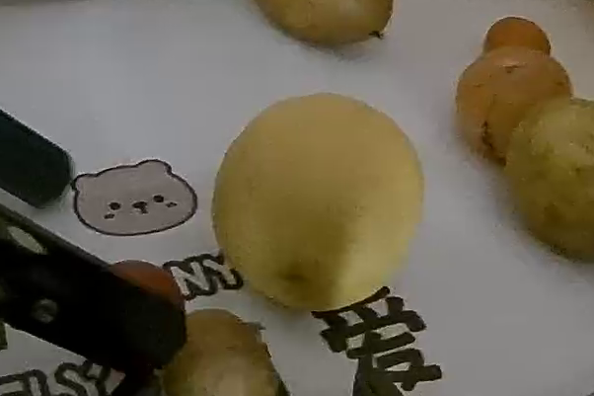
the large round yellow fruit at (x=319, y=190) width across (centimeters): 5.3
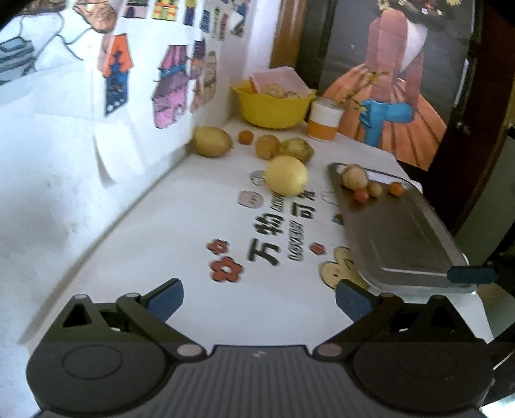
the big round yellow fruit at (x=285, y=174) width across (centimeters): 5.7
